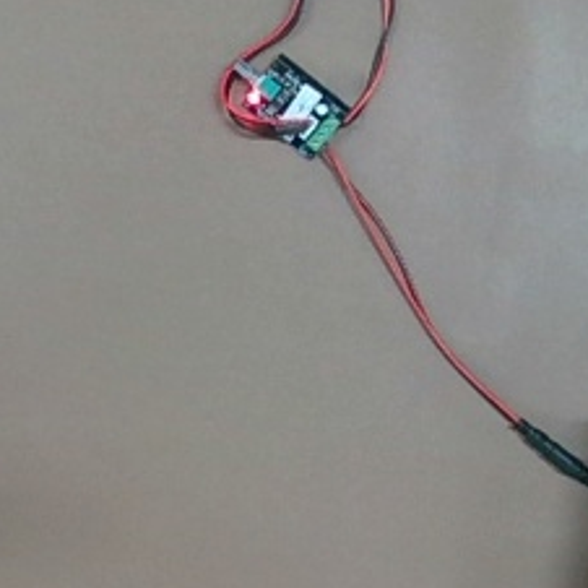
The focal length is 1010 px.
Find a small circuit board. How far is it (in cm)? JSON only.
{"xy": [290, 94], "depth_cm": 54.2}
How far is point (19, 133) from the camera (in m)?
0.554
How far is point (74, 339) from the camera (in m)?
0.569
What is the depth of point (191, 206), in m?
0.560
